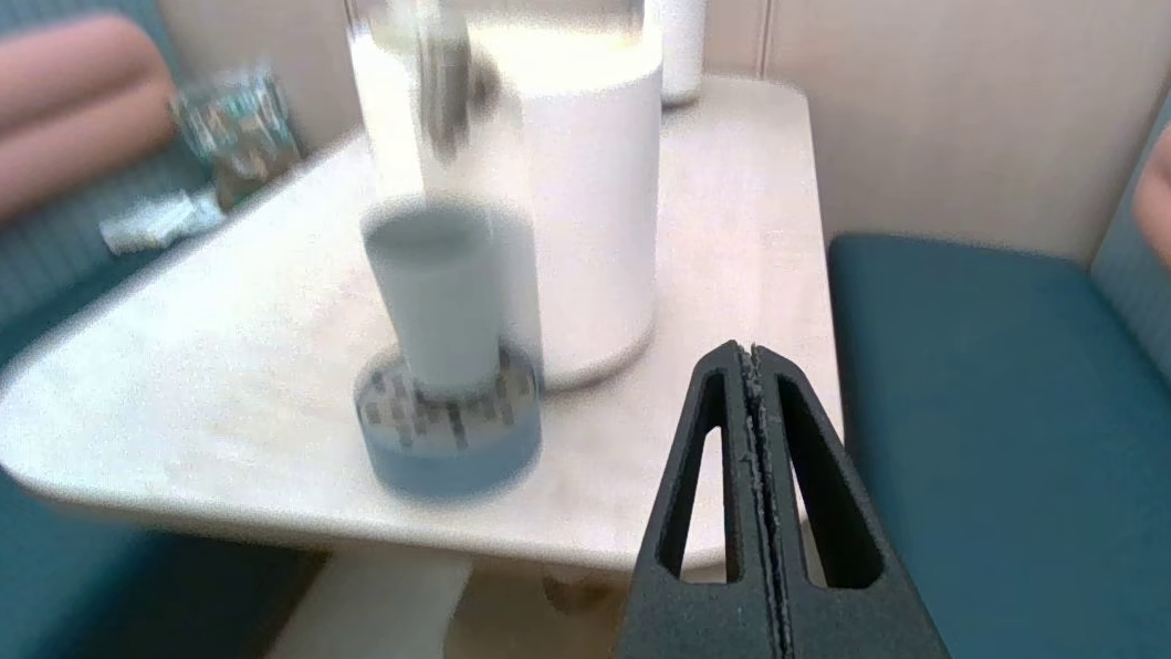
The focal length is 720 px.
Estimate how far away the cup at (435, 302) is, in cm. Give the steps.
Real size ≈ 12.5 cm
Opposite edges: (424, 200), (445, 395)
Size in the image = √((445 - 424)² + (395 - 200)²) = 196 px
Distance = focal length · real size / size in the image = 720 · 12.5 / 196 = 45.9 cm
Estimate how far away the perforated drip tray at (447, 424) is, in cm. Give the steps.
Real size ≈ 11.2 cm
Opposite edges: (360, 425), (539, 423)
Size in the image = √((539 - 360)² + (425 - 423)²) = 179 px
Distance = focal length · real size / size in the image = 720 · 11.2 / 179 = 45.1 cm
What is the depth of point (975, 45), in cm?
128.8
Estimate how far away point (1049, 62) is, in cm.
129.2
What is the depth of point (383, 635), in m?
1.211
